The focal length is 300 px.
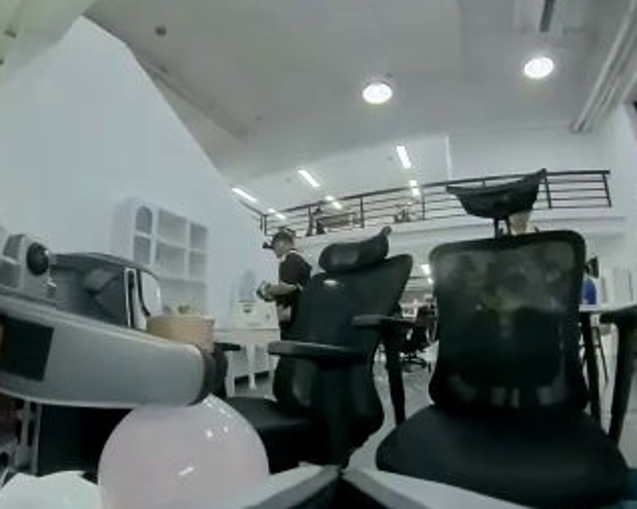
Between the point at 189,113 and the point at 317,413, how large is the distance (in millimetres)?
6929

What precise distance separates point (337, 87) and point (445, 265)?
18.862ft

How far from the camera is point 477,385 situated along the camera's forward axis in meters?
0.820

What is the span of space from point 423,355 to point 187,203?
466.8 cm

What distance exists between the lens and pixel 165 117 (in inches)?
127.54

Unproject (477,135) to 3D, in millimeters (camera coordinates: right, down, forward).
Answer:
(3249, -2607, 5885)

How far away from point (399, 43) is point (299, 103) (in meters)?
2.299

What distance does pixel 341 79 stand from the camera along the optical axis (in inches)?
219.43

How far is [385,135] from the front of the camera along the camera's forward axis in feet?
21.994

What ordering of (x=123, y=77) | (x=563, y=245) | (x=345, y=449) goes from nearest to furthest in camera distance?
(x=345, y=449)
(x=563, y=245)
(x=123, y=77)

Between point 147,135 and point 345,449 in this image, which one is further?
point 147,135

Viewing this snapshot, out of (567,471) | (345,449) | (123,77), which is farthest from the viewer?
(123,77)

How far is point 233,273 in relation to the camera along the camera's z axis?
12.737ft

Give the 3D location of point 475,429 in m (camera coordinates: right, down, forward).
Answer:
(0.393, 0.421, 0.608)

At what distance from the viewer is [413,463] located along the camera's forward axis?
485mm

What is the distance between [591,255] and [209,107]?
8.495m

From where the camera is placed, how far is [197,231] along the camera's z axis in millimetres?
3236

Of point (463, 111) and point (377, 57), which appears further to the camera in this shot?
point (463, 111)

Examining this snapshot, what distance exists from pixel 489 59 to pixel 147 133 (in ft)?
17.610

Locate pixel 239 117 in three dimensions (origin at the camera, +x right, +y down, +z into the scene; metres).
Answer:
(-1.734, -3.066, 6.604)

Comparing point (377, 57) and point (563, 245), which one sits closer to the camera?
point (563, 245)

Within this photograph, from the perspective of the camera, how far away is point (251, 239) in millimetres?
4469

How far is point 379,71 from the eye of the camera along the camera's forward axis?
5.322 m
